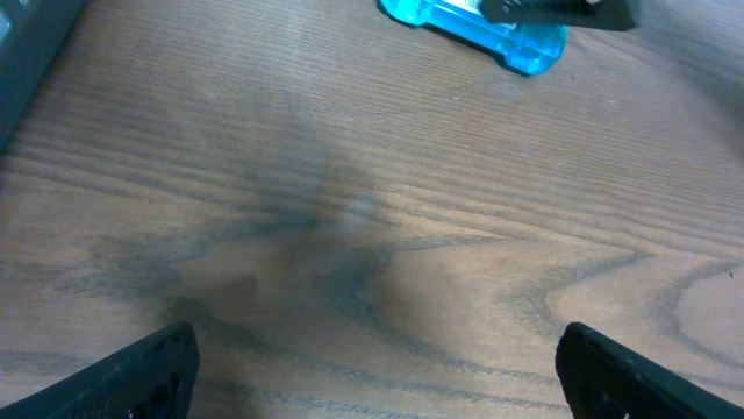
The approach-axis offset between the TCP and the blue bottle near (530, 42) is 205 mm.
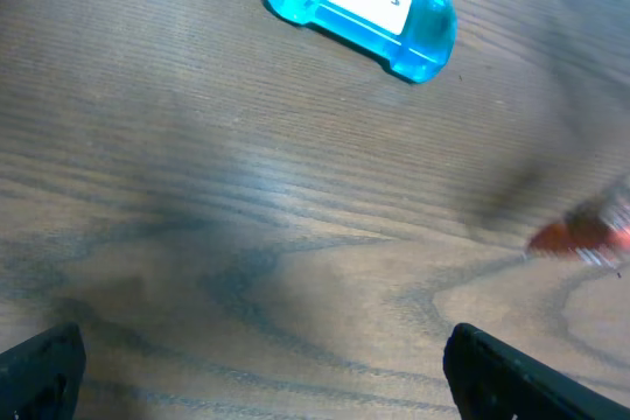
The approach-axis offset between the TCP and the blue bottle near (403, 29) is 207 mm.
